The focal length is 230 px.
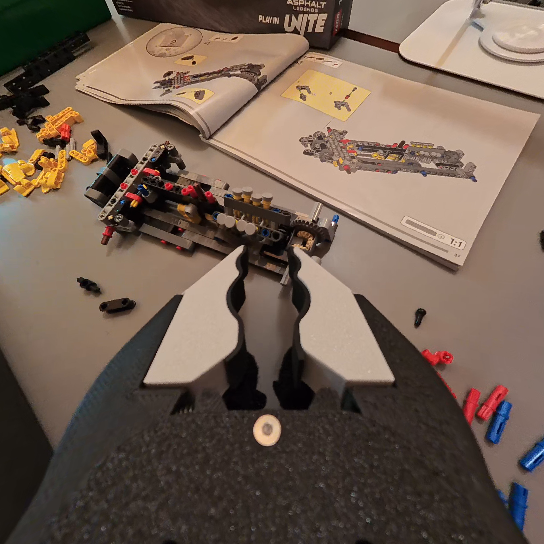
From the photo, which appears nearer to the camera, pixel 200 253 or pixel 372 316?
pixel 372 316

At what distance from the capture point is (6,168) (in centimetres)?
24.9

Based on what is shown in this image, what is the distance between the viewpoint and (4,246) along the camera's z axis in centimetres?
21.5

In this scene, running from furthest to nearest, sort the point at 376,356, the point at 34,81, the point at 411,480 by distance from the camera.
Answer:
the point at 34,81 > the point at 376,356 > the point at 411,480

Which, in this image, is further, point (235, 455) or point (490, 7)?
point (490, 7)

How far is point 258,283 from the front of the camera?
17.9cm

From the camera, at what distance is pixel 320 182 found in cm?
21.1

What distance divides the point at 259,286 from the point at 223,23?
1.311 ft

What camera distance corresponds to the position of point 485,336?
0.15 m

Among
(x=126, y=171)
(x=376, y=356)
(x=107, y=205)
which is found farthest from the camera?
(x=126, y=171)

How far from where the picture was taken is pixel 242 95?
0.25m

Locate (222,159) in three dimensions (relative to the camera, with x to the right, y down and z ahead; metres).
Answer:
(-0.051, -0.118, 0.238)

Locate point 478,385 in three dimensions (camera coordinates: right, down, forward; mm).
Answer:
(126, 69, 140)

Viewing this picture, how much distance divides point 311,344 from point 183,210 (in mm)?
158

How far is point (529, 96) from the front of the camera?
9.19 inches

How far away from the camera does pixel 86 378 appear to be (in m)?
0.16

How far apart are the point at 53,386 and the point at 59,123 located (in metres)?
0.30

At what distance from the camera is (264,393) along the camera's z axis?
0.487 ft

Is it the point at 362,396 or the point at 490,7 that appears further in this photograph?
the point at 490,7

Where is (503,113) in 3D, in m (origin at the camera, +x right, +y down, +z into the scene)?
(0.226, -0.155, 0.223)

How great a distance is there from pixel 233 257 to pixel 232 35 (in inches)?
15.45

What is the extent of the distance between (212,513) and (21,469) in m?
0.17

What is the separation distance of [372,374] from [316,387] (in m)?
0.02
